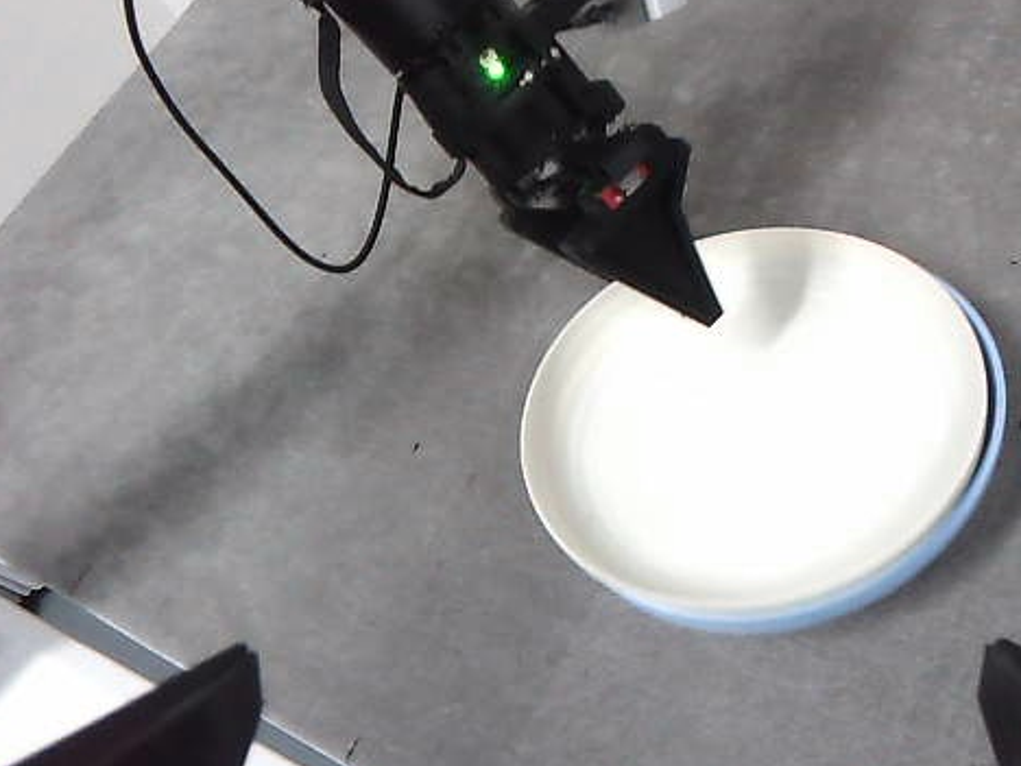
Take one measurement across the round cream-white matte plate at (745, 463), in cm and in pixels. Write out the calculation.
Actual size ≈ 20.1 cm
Edge pixels: (545, 527), (965, 318)
Size in pixels = √((965 − 545)² + (527 − 318)²) = 469 px
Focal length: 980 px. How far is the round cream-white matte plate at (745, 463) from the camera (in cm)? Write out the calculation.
Distance = focal length × actual size ÷ size in pixels = 980 × 20.1 ÷ 469 = 42.0 cm
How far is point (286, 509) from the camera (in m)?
0.530
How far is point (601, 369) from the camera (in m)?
0.488
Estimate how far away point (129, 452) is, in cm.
59.2
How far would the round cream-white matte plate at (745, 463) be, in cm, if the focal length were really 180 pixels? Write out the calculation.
Distance = focal length × actual size ÷ size in pixels = 180 × 20.1 ÷ 469 = 7.7 cm
